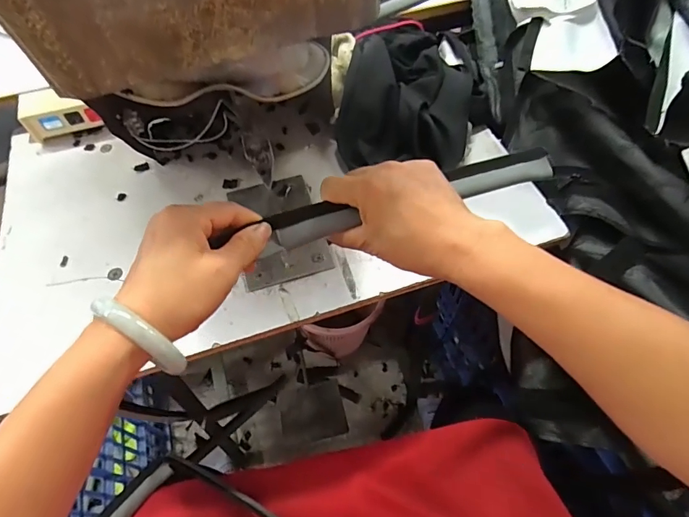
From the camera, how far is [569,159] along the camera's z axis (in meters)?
0.500

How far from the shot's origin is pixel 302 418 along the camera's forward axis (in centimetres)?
82.9

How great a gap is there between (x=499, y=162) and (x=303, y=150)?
26.4 cm

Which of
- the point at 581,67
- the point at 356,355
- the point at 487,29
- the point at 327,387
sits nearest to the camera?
the point at 581,67

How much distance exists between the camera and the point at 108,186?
515 millimetres

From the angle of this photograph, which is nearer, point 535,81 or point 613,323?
point 613,323

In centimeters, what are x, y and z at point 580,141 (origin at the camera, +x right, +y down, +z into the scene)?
(26.5, -13.1, 47.5)

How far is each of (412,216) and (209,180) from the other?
31.7 centimetres

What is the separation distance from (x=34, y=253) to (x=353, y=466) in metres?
0.453

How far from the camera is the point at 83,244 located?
0.475m

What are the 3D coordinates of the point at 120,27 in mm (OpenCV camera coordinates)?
(-132, -136, 249)

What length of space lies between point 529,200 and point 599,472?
361 millimetres

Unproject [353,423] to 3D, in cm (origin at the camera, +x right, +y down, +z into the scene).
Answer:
(2.1, 39.3, 101.0)

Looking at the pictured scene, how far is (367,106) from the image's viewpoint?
20.22 inches

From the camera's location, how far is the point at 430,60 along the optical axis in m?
0.549

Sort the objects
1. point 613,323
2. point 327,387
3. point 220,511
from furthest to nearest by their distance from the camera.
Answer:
point 327,387 → point 220,511 → point 613,323

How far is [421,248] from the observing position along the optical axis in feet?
0.970

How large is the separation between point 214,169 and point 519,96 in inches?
16.06

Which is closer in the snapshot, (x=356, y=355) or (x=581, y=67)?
(x=581, y=67)

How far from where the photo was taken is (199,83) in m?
0.307

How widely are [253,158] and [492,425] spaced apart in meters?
0.416

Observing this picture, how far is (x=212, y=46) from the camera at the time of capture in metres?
0.274

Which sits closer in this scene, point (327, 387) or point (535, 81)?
point (535, 81)
